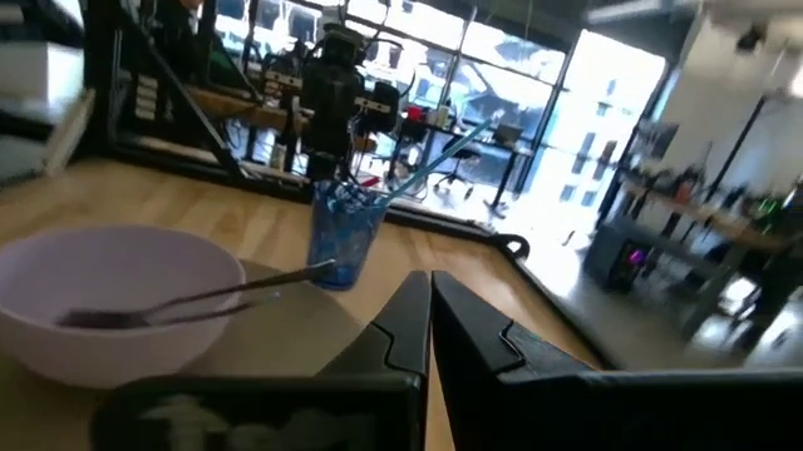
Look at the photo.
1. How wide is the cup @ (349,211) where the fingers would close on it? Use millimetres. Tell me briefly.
The cup @ (349,211) has a width of 70 millimetres.
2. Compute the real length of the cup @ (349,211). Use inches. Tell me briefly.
Measured end to end, the cup @ (349,211) is approximately 5.1 inches.
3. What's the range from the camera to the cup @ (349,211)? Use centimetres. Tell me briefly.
The cup @ (349,211) lies at roughly 43.9 centimetres from the camera.
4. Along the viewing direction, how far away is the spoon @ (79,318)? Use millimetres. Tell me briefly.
Along the camera's viewing axis, the spoon @ (79,318) is 284 millimetres out.
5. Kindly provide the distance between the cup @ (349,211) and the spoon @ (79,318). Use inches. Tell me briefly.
The cup @ (349,211) and the spoon @ (79,318) sit about 9.6 inches from each other.
